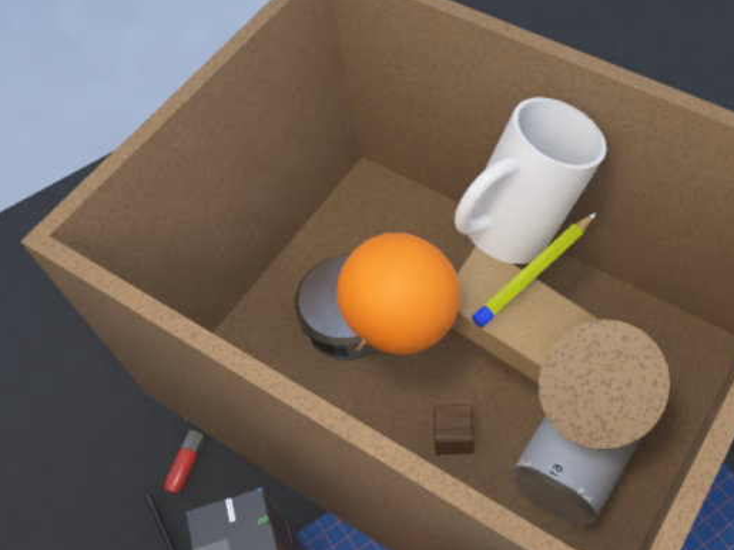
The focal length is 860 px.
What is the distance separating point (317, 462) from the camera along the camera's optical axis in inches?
20.51

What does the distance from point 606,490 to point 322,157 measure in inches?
14.41

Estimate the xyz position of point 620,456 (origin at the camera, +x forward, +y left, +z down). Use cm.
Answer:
(57.9, -17.5, 12.5)

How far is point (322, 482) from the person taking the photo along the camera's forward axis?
561mm

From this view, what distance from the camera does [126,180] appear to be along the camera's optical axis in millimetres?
558

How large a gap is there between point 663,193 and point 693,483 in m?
0.256

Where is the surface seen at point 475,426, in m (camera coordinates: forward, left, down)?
(0.657, -0.084, 0.117)

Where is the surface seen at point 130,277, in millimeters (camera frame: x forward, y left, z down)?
(605, 161, 2)

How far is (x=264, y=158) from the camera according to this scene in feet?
2.220

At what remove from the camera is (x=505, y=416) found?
25.91 inches

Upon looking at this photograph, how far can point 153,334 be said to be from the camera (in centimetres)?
50.9

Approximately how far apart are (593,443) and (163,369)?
285 mm

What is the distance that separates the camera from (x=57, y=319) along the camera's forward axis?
29.97 inches

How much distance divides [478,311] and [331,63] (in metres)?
0.251

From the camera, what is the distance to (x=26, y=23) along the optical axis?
1943mm

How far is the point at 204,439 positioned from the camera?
2.238ft
